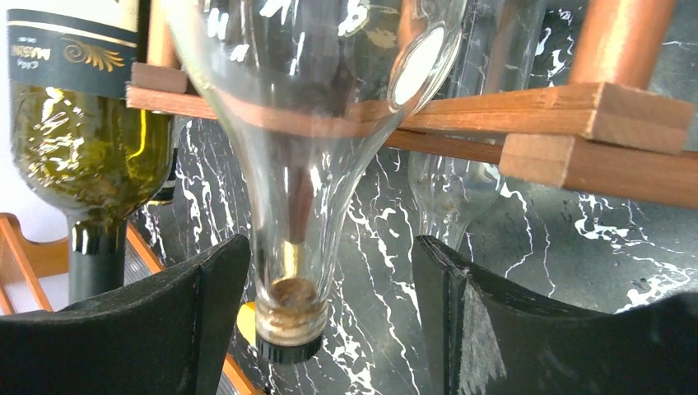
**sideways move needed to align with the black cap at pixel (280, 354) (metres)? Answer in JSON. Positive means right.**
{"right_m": -0.019}

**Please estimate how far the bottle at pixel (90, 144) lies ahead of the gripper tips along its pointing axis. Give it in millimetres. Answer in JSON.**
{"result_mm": 55}

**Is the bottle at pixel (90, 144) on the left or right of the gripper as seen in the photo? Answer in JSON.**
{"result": "left"}

